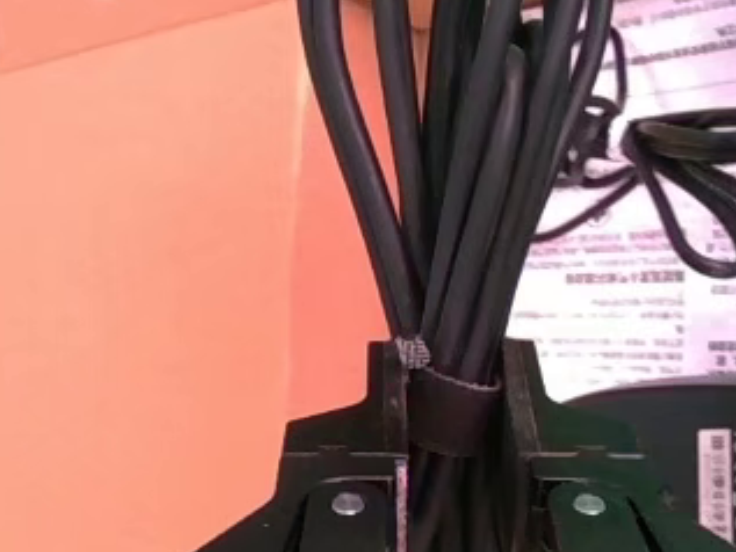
what is distance of the surface at (x=263, y=138) to the camera
I need it in cm.
Approximately 29.9 centimetres.
What is the distance between the camera and the spot @ (x=679, y=451)? I need it in cm.
Maybe 23.6 centimetres.
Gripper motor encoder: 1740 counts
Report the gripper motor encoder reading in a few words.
1740 counts
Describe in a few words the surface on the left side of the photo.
A plain, flat orange surface
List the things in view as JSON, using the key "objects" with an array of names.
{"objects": ["bundle of black cables", "strap", "gripper jaws", "printed sheet", "loose black cables", "black object with a barcode label", "orange surface"]}
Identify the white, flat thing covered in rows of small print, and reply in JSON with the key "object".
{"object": "printed paper"}
